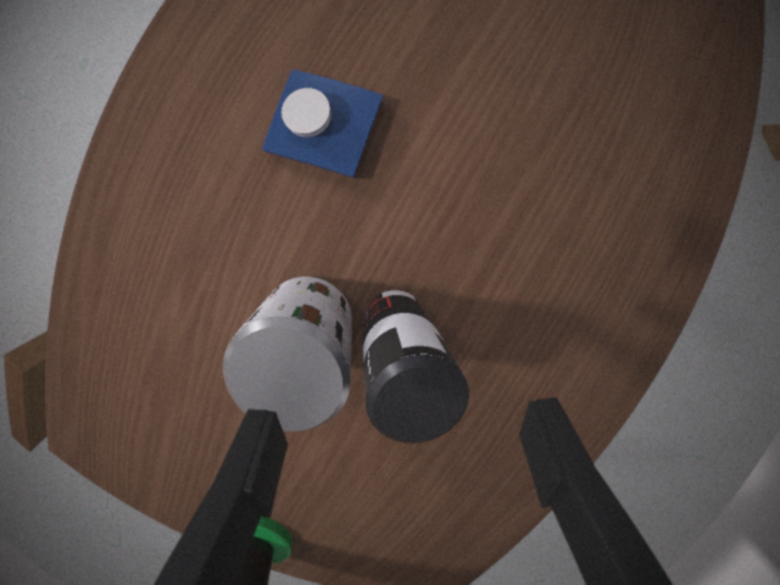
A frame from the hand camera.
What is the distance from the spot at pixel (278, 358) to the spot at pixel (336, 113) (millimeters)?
About 177 mm
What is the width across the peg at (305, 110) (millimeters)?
About 34 mm
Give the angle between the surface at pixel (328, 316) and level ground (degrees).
About 90°
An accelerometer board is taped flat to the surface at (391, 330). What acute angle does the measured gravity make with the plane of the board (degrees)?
About 0°
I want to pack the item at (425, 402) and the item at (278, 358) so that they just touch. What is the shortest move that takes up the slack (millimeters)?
About 8 mm
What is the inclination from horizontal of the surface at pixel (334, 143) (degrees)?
About 0°
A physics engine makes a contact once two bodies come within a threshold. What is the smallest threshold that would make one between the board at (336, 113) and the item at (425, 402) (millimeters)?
About 93 mm
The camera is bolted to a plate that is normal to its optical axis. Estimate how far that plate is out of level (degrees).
About 15°
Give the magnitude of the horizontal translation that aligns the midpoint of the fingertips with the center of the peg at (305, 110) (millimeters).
About 141 mm
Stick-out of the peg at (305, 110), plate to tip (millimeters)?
About 16 mm
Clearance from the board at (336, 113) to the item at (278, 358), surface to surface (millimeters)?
About 83 mm
